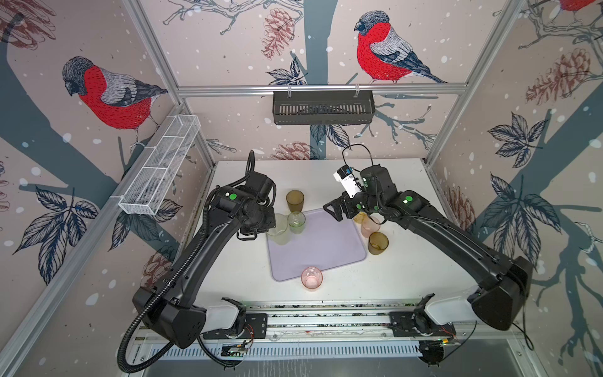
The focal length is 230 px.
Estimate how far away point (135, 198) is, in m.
0.692
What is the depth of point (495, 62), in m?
0.839
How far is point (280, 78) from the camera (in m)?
0.938
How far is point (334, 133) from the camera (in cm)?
114.9
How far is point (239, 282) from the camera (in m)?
0.833
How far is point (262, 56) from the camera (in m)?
0.868
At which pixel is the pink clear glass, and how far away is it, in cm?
(312, 278), 83.8 cm
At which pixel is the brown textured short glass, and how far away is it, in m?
(377, 242), 0.899 m
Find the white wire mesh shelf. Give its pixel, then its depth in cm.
(146, 193), 71.5 cm
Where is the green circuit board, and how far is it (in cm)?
(225, 350), 71.3 cm
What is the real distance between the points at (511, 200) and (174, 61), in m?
1.296
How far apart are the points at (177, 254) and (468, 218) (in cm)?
123.1
